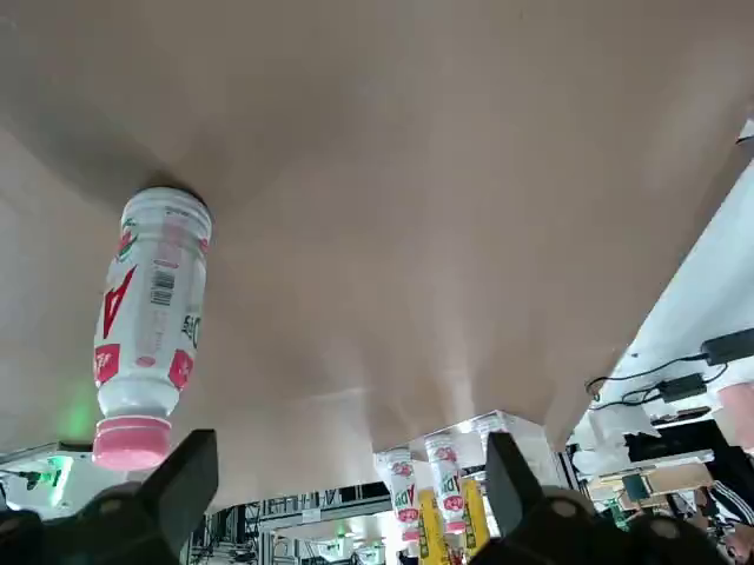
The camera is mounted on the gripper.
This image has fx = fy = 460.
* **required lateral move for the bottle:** left
